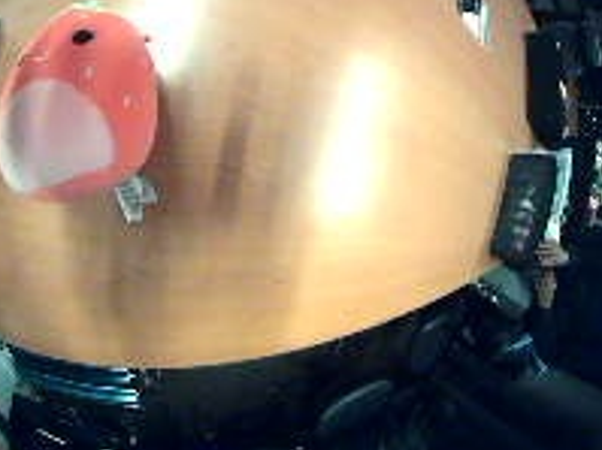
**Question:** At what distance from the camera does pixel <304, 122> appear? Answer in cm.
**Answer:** 21.6 cm

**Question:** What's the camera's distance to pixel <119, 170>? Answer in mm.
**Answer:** 101 mm

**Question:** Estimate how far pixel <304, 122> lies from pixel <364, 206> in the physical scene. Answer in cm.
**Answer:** 13.5 cm

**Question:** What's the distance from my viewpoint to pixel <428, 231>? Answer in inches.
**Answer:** 14.7 in

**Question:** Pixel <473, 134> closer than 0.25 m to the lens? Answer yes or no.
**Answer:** no

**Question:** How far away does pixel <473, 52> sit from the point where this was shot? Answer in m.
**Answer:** 0.305 m

